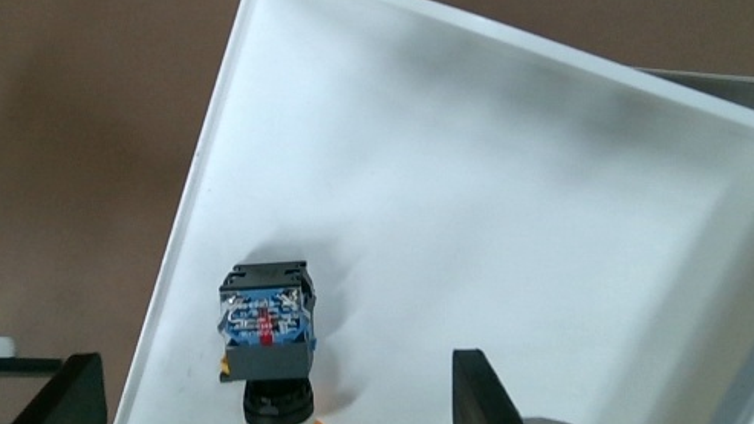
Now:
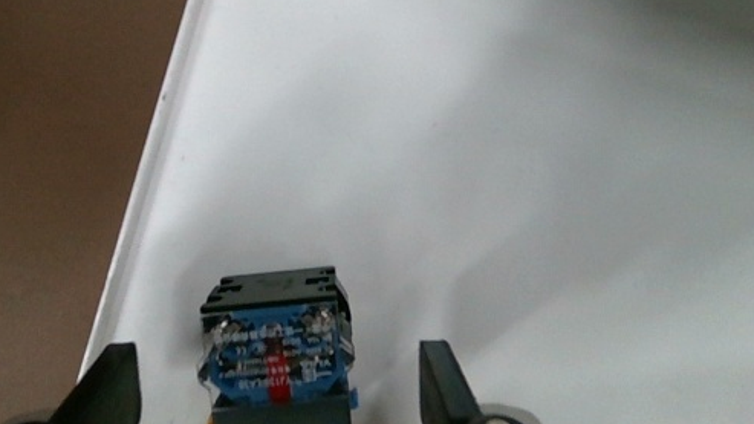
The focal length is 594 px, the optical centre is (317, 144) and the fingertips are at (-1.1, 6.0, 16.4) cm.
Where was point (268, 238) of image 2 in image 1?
[265, 240]
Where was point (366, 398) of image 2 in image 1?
[325, 345]
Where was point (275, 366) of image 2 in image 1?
[263, 324]
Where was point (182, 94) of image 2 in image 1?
[209, 150]
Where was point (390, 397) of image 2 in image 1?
[340, 344]
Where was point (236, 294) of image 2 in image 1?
[241, 279]
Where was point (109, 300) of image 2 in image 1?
[163, 277]
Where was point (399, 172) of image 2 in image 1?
[351, 202]
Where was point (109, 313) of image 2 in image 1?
[163, 284]
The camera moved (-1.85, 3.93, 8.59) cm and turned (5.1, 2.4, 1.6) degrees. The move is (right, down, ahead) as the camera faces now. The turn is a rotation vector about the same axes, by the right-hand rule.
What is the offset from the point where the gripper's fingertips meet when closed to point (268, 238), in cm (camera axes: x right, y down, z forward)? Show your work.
Match in image 1: (265, 240)
Lens distortion: small
Without the rotation = (265, 240) rotated by (-5.1, -2.4, -1.6) degrees = (242, 298)
Parallax in y = 298 - 238 = 60 px
Pixels from centre = 298 - 144 = 154 px
Depth = (focal length * move down - pixels from centre * move ahead) / parallax = (594 * 3.93 - 154 * 8.59) / 60 = (2334.42 - 1322.86) / 60 = 1011.56 / 60 = 16.9 cm
Right of the camera = (x - centre x) * depth / focal length = (268 - 317) * 16.9 / 594 = -1.4 cm
Down from the camera = (y - centre y) * depth / focal length = (238 - 144) * 16.9 / 594 = 2.7 cm
From the fingertips = (right, down, depth) - fingertips = (-1.4, 2.7, 16.9) - (-1.1, 6.0, 16.4) = (-0.3, -3.3, 0.5) cm
Between the fingers? no
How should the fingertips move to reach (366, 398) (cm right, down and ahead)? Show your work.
Match in image 1: (325, 345)
Lens distortion: small
Without the rotation = (325, 345) rotated by (-5.1, -2.4, -1.6) degrees = (307, 406)
Parallax in x = 307 - 366 = -59 px
Pixels from centre = 307 - 317 = -10 px
Depth = (focal length * move right - pixels from centre * move ahead) / parallax = (594 * (-1.85) - (-10) * 8.59) / (-59) = (-1098.9 - (-85.9)) / (-59) = -1013 / (-59) = 17.2 cm
Right of the camera = (x - centre x) * depth / focal length = (366 - 317) * 17.2 / 594 = 1.4 cm
Down from the camera = (y - centre y) * depth / focal length = (398 - 144) * 17.2 / 594 = 7.4 cm
From the fingertips = (right, down, depth) - fingertips = (1.4, 7.4, 17.2) - (-1.1, 6.0, 16.4) = (2.5, 1.4, 0.8) cm
Between the fingers? maybe
